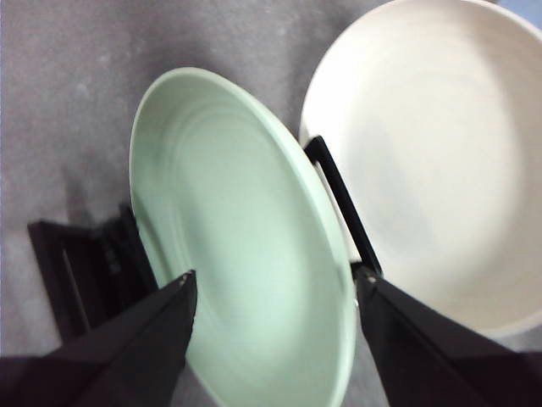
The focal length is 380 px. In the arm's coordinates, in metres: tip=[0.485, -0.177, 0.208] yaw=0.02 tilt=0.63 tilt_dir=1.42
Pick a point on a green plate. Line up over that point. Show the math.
Green plate: pixel (232, 205)
Going straight down, the gripper lands at: (258, 291)
Gap right in the picture ~ -0.016 m
Gap up in the picture ~ 0.049 m
Picture right, in the arm's axes = (cos(yaw), sin(yaw)) = (cos(0.02), sin(0.02)) = (1.000, 0.020)
Picture up, in the arm's axes = (-sin(yaw), cos(yaw)) = (-0.020, 1.000)
Move = gap right * picture right + gap up * picture up = -0.016 * (1.000, 0.020) + 0.049 * (-0.020, 1.000) = (-0.017, 0.049) m
Target = tip + move = (0.485, -0.177) + (-0.017, 0.049) = (0.468, -0.128) m
Distance to move = sqrt((-0.017)**2 + 0.049**2) = 0.052 m
Lined up to begin with (within 0.02 m)? 0.052 >= 0.02, so no
